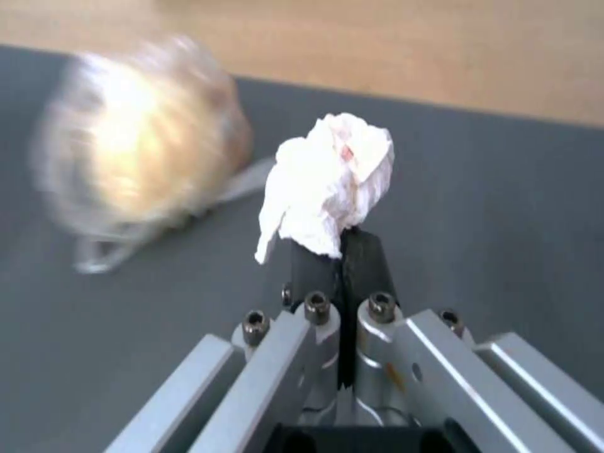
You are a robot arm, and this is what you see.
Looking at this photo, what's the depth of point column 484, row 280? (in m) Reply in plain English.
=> Point column 484, row 280 lies at roughly 0.169 meters from the camera.
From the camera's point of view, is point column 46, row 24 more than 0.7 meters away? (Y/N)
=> N.
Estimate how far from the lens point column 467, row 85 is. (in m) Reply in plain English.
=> The depth of point column 467, row 85 is 0.262 meters.
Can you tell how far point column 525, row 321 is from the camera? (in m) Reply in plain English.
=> The camera sees point column 525, row 321 at a depth of 0.156 meters.
